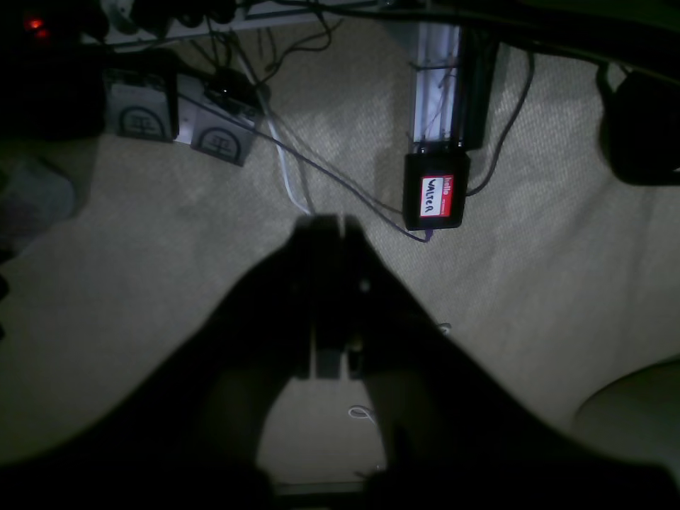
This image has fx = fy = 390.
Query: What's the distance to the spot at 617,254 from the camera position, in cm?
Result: Roughly 47.3 cm from the viewpoint.
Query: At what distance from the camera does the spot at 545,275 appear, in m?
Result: It's roughly 0.492 m from the lens.
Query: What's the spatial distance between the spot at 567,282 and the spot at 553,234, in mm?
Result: 81 mm
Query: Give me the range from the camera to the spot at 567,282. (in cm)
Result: 49.8 cm or so.
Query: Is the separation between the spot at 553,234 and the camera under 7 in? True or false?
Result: false
